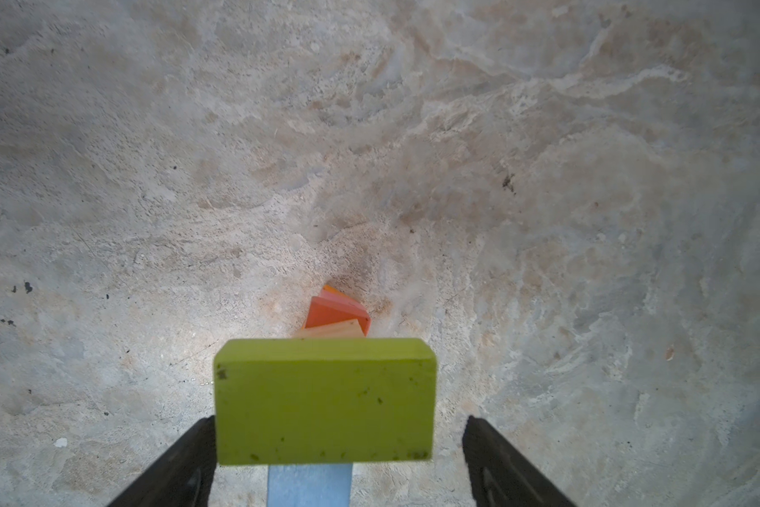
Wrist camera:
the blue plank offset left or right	11 millimeters left
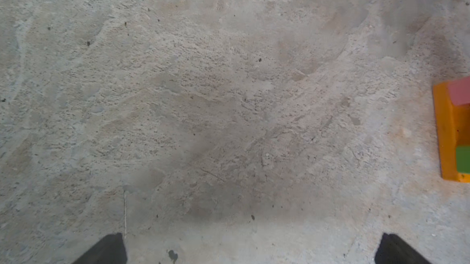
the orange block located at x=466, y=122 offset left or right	134 millimeters right
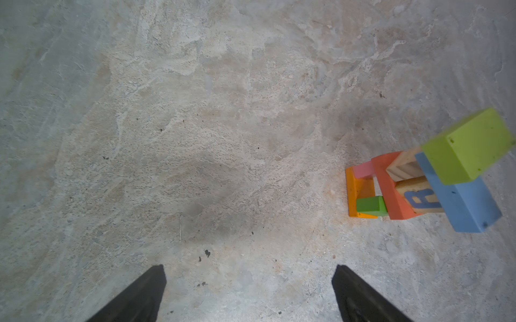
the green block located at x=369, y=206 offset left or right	131 millimeters right
